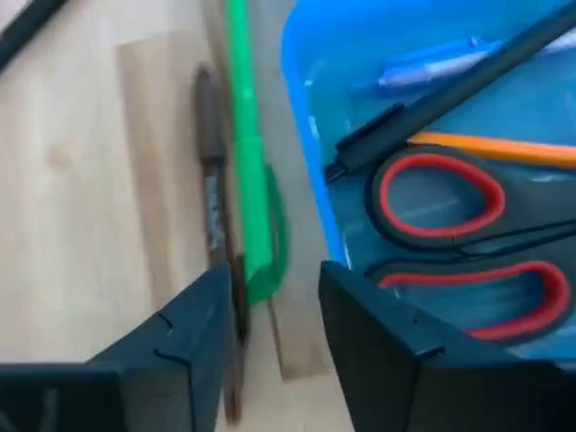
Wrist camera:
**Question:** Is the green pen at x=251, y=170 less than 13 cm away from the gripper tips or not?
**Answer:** yes

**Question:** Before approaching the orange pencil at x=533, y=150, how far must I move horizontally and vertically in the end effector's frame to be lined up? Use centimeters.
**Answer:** It's 9.2 cm to the right and 2.9 cm up in the gripper's frame.

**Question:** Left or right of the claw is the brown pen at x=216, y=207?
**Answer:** I'd say left.

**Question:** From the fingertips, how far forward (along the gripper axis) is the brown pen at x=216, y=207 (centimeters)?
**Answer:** The brown pen at x=216, y=207 is 5.2 cm ahead.

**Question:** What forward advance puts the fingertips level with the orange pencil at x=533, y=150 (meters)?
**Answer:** I'd say 0.043 m.

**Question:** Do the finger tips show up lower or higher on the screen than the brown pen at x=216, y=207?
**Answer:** The finger tips are lower in the picture.

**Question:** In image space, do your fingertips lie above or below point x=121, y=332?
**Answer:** In the photo, the fingertips are above point x=121, y=332.

